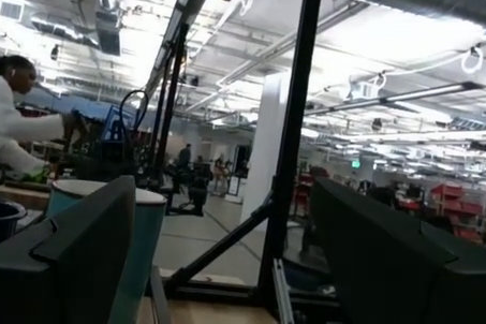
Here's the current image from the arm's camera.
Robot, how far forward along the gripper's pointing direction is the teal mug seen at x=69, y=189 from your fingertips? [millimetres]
139 millimetres in the pointing direction.
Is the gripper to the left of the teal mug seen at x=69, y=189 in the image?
No.
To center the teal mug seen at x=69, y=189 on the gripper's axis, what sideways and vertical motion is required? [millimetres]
You'd move 110 millimetres to the left and 76 millimetres down.
